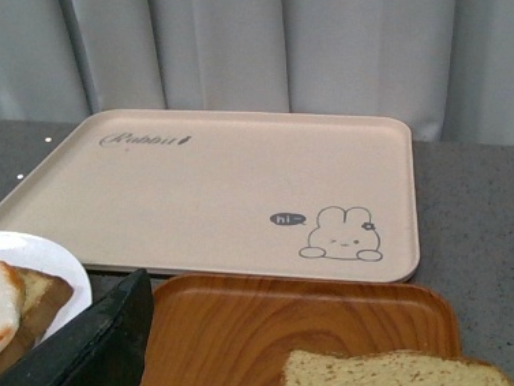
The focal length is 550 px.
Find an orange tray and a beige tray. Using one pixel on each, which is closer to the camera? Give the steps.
Orange tray: pixel (225, 332), depth ≈ 38.2 cm
Beige tray: pixel (161, 191), depth ≈ 53.5 cm
Compare the depths: 38.2 < 53.5
Closer: orange tray
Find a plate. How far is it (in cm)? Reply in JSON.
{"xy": [25, 250], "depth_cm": 41.2}
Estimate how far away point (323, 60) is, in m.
0.59
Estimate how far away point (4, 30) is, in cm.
59.6
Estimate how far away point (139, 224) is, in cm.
49.2
